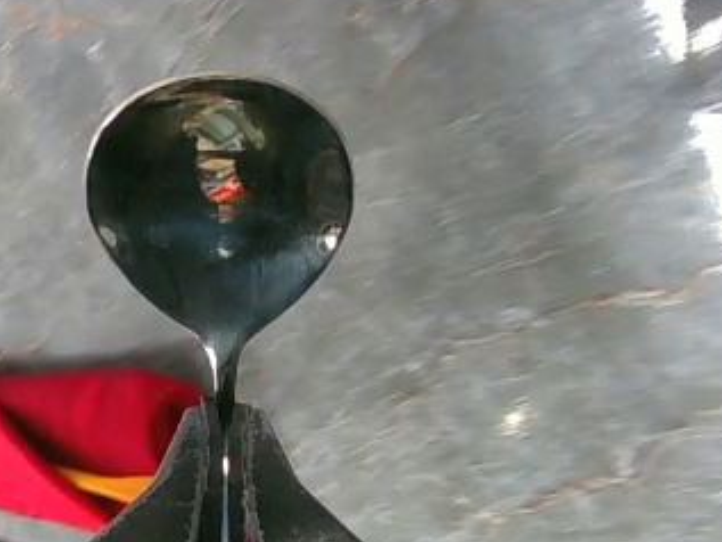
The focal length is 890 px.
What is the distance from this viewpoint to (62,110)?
1.059ft

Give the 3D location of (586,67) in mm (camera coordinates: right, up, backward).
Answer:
(49, 45, -205)

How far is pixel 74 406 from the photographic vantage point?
37.7 cm

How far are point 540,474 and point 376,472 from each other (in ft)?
0.205

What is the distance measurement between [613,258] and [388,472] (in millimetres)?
117

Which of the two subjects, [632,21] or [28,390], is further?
[28,390]

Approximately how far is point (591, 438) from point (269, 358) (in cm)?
11.5

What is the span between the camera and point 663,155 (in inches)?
7.99

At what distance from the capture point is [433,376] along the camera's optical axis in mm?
269

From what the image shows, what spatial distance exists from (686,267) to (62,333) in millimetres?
278

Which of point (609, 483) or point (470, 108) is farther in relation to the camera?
point (609, 483)

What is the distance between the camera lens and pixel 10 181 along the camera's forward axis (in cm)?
36.5

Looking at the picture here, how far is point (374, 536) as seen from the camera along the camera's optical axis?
31.6 centimetres

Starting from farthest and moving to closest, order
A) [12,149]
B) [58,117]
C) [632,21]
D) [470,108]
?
[12,149]
[58,117]
[470,108]
[632,21]

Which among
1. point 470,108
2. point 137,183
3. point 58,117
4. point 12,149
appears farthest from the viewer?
point 12,149

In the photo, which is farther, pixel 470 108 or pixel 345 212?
pixel 470 108

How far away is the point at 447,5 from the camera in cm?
21.7

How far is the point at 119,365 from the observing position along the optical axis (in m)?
0.374

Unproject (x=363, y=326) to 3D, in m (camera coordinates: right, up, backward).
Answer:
(0.000, -0.017, -0.278)

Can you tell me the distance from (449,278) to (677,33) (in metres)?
0.087

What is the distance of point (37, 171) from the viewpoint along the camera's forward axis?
1.151 ft

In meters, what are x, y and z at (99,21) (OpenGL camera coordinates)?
(-0.087, 0.083, -0.291)

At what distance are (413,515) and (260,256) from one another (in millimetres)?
197
